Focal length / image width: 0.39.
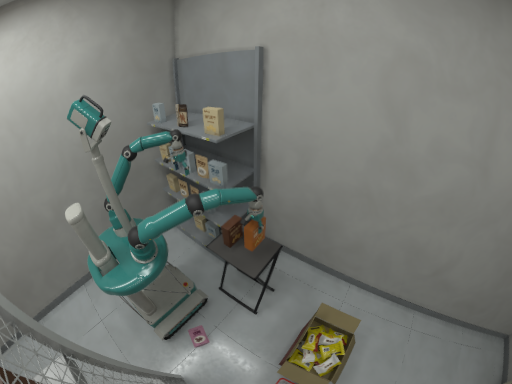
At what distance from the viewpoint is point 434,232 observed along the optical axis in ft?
3.098

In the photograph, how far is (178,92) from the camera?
171.7 cm

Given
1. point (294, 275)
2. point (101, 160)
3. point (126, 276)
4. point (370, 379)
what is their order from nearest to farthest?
point (101, 160)
point (126, 276)
point (370, 379)
point (294, 275)

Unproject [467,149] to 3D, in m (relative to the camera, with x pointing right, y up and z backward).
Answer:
(1.168, 0.235, -0.623)

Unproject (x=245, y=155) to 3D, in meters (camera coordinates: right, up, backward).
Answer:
(-0.087, 0.304, -1.630)

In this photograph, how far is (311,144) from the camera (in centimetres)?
126.0

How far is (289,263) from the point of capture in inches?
73.53

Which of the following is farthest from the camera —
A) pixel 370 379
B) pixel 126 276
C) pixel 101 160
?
pixel 370 379

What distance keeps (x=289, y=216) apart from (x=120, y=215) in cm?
131.4

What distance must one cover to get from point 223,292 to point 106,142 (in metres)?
1.686

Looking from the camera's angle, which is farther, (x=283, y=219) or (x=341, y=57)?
(x=283, y=219)

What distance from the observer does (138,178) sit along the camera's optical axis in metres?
1.770

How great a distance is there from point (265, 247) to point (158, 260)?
25.86 inches

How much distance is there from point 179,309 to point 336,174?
155.0 cm

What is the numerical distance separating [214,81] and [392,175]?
147.9cm

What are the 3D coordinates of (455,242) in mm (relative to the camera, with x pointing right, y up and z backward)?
(1395, -353, -846)

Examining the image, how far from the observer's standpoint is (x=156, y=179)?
6.462ft

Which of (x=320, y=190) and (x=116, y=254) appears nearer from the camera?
(x=116, y=254)

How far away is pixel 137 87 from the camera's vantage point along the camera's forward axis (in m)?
1.388

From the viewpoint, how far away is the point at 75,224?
1.983ft

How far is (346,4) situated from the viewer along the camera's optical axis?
2.128 feet

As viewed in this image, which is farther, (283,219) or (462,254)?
(283,219)

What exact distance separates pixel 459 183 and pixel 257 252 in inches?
53.28
